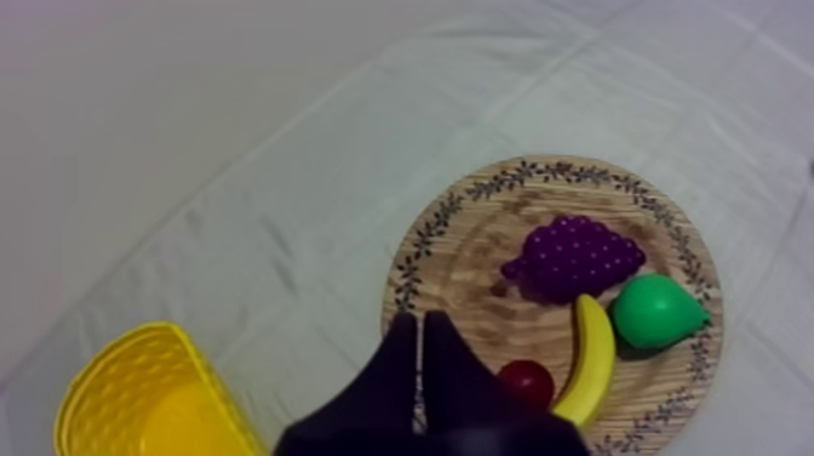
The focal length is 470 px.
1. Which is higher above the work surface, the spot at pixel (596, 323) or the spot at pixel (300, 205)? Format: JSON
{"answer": "spot at pixel (596, 323)"}
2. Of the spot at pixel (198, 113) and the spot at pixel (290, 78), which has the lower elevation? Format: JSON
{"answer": "spot at pixel (290, 78)"}
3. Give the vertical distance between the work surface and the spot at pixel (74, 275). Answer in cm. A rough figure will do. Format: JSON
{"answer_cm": 4}
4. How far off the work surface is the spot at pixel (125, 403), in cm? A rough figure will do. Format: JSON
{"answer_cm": 4}
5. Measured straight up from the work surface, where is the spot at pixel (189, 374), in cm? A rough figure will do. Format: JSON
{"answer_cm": 2}
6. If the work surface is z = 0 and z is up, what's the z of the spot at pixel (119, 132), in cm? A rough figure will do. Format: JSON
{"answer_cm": 15}
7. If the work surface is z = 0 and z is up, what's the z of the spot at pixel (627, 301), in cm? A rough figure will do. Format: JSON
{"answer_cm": 5}
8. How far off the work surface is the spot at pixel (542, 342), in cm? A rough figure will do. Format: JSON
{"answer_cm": 0}
